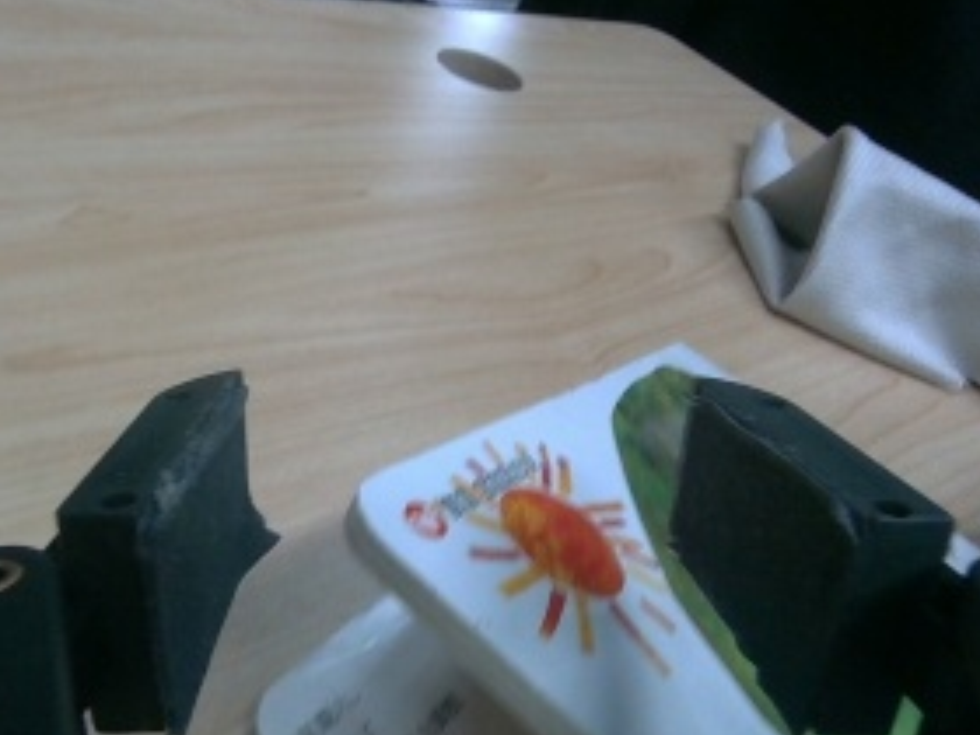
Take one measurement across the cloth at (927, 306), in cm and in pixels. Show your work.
Real size ≈ 6.9 cm
Edges: (899, 365), (976, 204)
Apparent size = √((976 − 899)² + (365 − 204)²) = 178 px
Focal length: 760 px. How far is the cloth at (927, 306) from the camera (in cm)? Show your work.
Depth = focal length × real size / apparent size = 760 × 6.9 / 178 = 29.5 cm
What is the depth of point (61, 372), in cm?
18.7
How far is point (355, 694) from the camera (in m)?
0.151
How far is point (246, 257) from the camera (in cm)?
24.1
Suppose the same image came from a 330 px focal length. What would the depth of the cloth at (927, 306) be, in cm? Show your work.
Depth = focal length × real size / apparent size = 330 × 6.9 / 178 = 12.8 cm
